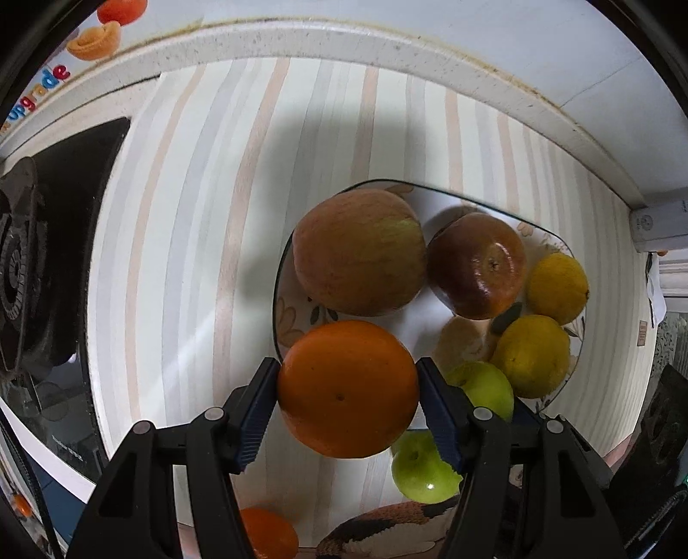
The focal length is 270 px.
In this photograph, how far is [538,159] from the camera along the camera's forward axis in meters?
0.206

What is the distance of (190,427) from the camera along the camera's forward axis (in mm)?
65

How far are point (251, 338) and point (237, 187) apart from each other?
0.354 feet

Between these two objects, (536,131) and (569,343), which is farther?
(536,131)

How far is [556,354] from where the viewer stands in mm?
135

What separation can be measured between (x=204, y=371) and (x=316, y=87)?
246 mm

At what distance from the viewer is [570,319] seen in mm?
149

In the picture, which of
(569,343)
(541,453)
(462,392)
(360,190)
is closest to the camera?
(541,453)

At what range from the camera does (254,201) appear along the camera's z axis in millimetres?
170

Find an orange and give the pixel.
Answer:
(271,535)

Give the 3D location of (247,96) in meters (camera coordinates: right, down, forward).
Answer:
(-0.084, -0.166, 0.167)

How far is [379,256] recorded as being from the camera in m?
0.111

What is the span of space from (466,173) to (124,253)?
0.956 feet

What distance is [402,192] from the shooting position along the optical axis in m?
0.159

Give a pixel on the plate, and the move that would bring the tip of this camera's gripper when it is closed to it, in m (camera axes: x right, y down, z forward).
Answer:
[553, 240], offset (0.183, -0.080, 0.045)

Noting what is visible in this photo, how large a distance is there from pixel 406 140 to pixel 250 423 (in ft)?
0.704

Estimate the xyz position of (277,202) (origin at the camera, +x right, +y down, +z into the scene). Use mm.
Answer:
(-47, -62, 172)

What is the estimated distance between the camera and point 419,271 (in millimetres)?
121

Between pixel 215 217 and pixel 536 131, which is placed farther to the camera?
pixel 536 131
